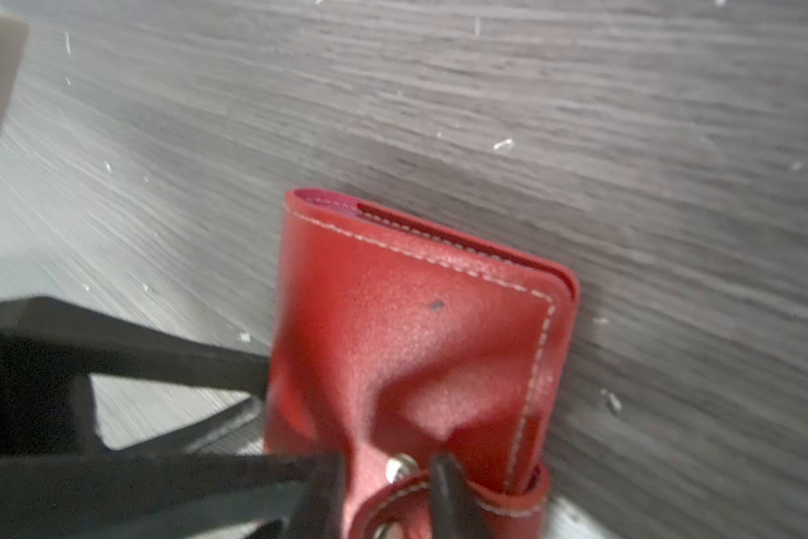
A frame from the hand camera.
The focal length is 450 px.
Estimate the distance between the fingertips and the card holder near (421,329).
approx 1.2 inches
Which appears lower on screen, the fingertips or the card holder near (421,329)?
the fingertips
